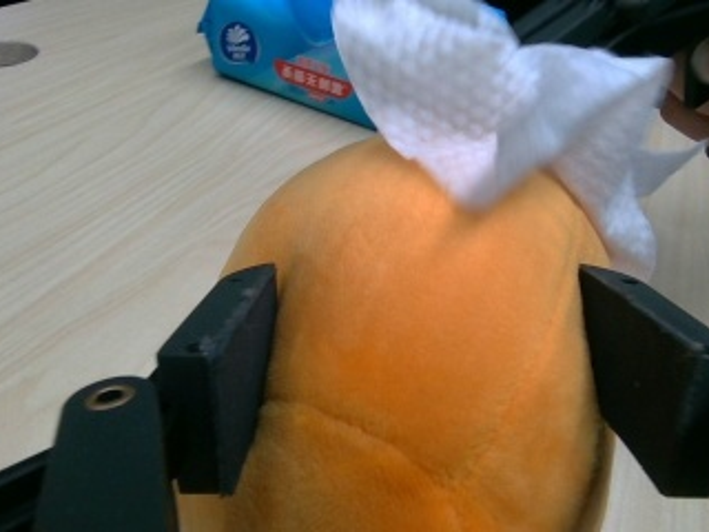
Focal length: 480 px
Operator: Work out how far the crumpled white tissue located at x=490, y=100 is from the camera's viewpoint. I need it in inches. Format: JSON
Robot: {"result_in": 4.1}
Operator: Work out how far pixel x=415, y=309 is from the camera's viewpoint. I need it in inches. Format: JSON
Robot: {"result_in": 3.2}
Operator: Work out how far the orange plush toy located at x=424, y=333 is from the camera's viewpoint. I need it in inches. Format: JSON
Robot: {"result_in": 3.1}
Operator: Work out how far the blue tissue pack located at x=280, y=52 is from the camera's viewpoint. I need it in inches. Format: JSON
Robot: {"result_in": 12.9}
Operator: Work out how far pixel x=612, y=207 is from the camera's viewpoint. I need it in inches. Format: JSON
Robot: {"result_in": 4.8}
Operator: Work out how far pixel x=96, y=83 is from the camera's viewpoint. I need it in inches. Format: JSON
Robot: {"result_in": 13.9}
